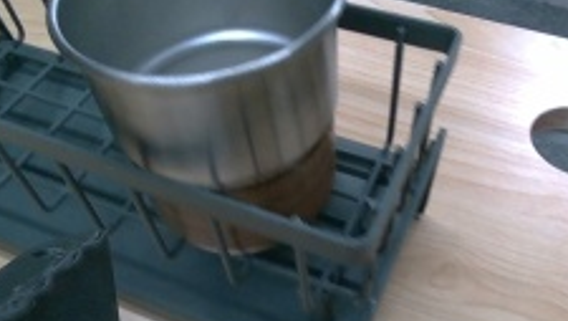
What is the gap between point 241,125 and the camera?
0.140 m

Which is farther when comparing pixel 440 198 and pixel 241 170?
pixel 440 198

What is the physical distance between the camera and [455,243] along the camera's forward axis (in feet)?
0.794

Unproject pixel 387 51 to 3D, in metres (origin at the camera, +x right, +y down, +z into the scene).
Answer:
(0.064, -0.065, 0.336)

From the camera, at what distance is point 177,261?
22.6 centimetres

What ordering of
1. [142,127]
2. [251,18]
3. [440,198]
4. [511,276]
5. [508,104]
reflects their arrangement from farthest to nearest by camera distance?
[508,104] > [440,198] > [511,276] > [251,18] > [142,127]

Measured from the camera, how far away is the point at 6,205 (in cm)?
25.6

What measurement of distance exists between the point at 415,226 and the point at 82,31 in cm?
16.0

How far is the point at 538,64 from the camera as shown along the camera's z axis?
0.318m

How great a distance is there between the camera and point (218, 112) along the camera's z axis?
135 millimetres

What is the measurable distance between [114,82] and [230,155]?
33 millimetres

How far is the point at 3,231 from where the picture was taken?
0.823 feet

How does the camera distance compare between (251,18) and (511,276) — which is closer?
(251,18)

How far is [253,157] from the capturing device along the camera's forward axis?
5.95 inches

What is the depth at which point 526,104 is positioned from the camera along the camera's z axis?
0.975 ft

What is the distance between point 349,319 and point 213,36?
0.374 feet

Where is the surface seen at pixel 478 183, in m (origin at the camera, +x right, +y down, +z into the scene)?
(0.097, 0.011, 0.264)

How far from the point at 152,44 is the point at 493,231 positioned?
16.6 cm

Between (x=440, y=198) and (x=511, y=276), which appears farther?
(x=440, y=198)

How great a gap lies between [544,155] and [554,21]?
1.295m

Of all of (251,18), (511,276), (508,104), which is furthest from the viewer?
(508,104)

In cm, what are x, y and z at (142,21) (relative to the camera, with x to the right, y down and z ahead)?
(-4.5, -4.4, 18.7)

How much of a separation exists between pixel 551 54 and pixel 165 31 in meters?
0.240
